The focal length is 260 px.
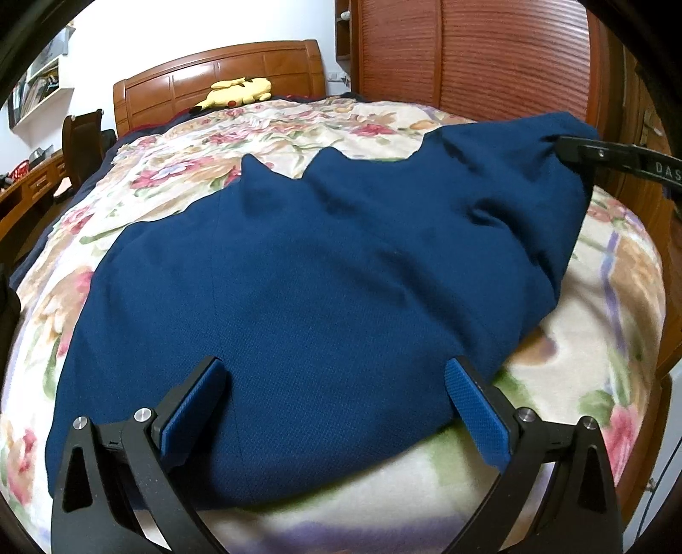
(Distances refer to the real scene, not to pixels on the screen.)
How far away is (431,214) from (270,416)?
0.151 meters

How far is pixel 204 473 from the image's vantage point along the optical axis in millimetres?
73

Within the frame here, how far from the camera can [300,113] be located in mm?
885

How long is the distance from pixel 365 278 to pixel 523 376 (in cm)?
10.8

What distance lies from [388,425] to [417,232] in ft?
0.364

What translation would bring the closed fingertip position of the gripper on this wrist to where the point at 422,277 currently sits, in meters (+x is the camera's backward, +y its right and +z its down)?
(0.000, 0.046, -0.040)

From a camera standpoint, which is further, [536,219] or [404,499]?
[536,219]

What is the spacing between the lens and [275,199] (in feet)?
0.715

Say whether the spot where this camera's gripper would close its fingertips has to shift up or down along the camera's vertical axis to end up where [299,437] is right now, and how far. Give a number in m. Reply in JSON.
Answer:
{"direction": "down", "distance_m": 0.020}

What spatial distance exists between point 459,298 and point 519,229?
0.071 metres

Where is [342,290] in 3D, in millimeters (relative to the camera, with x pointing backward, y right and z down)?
(-133, 5, 1)

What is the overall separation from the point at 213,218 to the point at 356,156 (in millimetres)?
301

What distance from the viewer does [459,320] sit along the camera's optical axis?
0.376ft

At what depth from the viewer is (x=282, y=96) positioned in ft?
3.875

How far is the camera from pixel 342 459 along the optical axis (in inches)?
3.26

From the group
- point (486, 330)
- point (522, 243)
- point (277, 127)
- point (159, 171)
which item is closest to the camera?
point (486, 330)

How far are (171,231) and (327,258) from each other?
172 millimetres

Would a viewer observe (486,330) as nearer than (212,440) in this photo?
No

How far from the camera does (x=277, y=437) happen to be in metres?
0.085

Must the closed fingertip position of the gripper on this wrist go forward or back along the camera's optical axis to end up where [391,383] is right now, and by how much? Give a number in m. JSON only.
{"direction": "back", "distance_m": 0.031}

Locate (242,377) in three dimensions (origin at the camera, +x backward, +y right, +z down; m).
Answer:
(-0.104, -0.039, 0.039)

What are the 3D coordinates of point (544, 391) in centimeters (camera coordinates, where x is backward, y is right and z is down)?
(-10.4, 11.8, 5.8)

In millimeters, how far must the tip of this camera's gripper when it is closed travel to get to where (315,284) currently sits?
38

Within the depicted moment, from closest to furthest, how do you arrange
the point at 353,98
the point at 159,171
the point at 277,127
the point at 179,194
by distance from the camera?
1. the point at 179,194
2. the point at 159,171
3. the point at 277,127
4. the point at 353,98

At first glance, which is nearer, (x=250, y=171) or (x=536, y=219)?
(x=536, y=219)

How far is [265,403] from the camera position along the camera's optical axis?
95 millimetres

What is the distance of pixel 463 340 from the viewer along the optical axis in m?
0.112
